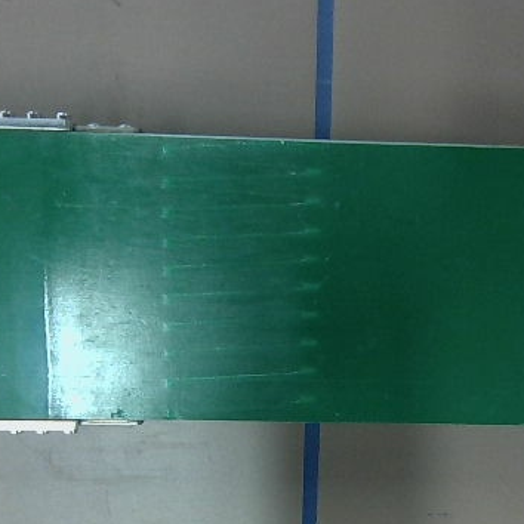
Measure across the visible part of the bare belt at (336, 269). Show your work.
Real size ≈ 14.8 cm
Endpoints: (335, 421), (338, 142)
Apparent size = sqrt((338 - 335)^2 + (421 - 142)^2) = 279 px
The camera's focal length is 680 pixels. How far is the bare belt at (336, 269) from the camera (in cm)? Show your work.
Distance = focal length * real size / apparent size = 680 * 14.8 / 279 = 36.1 cm
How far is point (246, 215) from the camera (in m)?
0.360
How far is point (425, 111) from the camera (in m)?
0.421
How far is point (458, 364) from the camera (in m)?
0.377
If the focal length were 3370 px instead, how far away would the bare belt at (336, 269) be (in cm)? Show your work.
Distance = focal length * real size / apparent size = 3370 * 14.8 / 279 = 178.8 cm
